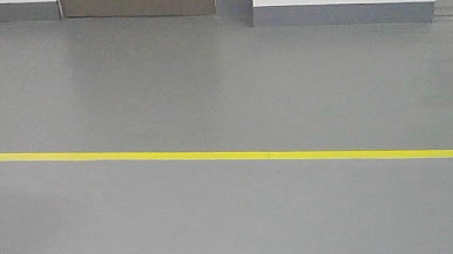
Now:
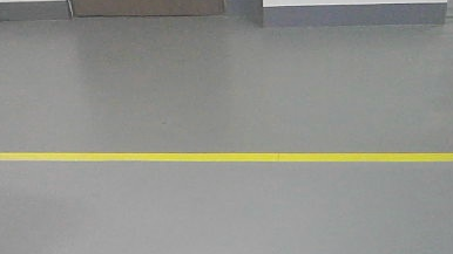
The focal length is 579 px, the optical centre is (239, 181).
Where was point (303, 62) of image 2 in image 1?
[293, 61]
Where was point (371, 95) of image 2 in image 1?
[360, 93]
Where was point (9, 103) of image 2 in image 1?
[1, 104]
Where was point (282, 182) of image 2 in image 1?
[273, 179]
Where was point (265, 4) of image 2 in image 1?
[256, 3]
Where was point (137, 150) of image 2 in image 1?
[130, 149]
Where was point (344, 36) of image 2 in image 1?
[333, 35]
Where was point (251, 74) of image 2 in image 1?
[242, 73]
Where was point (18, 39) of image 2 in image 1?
[8, 40]
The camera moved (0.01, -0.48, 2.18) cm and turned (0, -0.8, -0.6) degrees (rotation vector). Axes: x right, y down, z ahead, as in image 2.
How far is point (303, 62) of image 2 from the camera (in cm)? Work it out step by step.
In image 1: (293, 61)
Lens distortion: small
Corrected for the turn = (293, 61) rotated by (0, 0.8, 0.6) degrees = (302, 61)
Shift in x = 302 - 303 = -1 px, too small to triangulate
Depth ~ 266.3 cm
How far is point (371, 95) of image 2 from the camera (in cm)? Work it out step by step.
In image 1: (360, 93)
Lens distortion: small
Corrected for the turn = (360, 93) rotated by (0, 0.8, 0.6) degrees = (369, 94)
Shift in x = 369 - 371 = -2 px, too small to triangulate
Depth ~ 231.8 cm
